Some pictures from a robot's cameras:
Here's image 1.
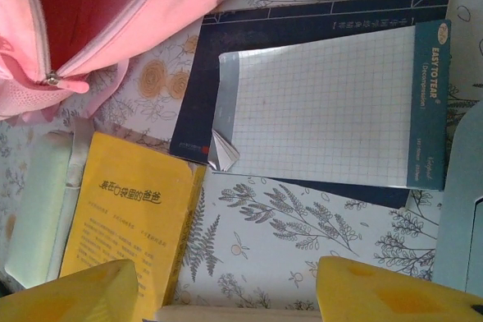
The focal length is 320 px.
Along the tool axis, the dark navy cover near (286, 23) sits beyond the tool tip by 18.6 centimeters.
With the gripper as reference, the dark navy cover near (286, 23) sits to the right.
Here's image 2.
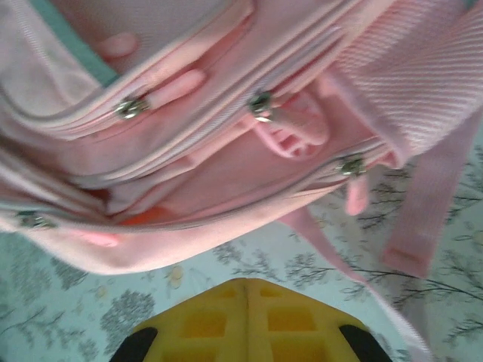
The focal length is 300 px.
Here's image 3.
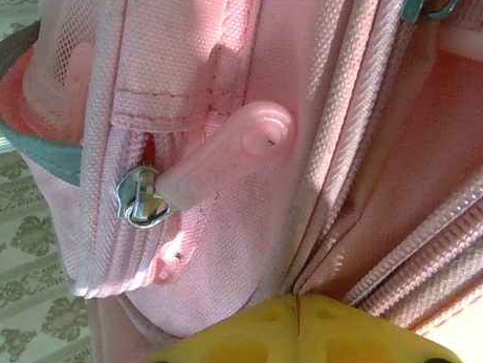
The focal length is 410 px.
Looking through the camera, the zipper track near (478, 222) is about 6.9 centimeters away.
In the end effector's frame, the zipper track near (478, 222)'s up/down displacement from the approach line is 3.3 centimeters up.
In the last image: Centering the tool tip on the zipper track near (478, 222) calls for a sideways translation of 3.0 centimeters right.
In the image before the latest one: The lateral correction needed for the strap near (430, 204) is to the right.
